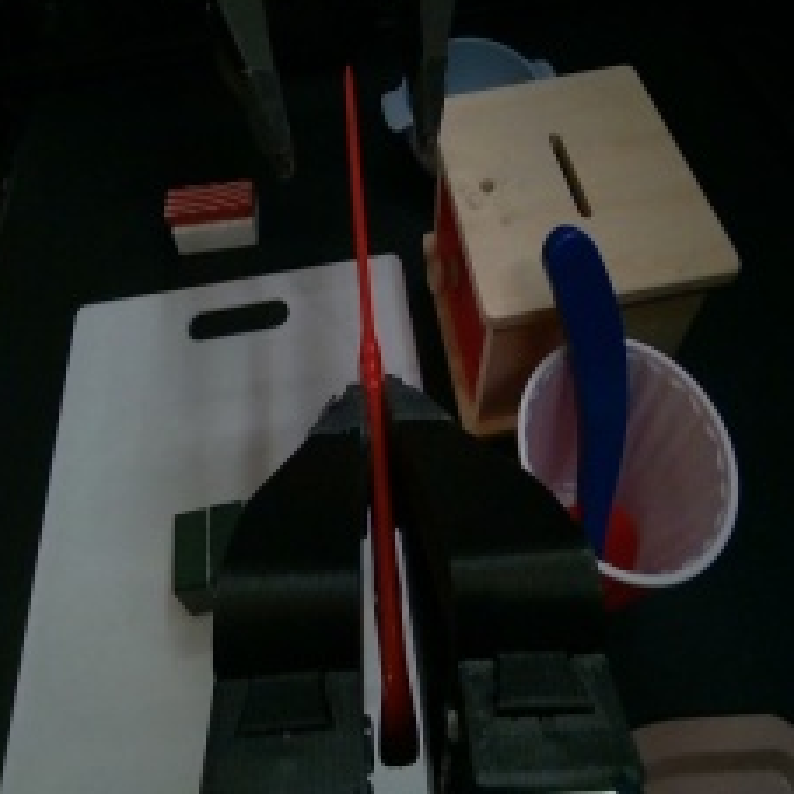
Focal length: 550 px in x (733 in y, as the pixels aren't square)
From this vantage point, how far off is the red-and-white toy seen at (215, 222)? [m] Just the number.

0.47

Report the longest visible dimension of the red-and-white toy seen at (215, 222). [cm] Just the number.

8

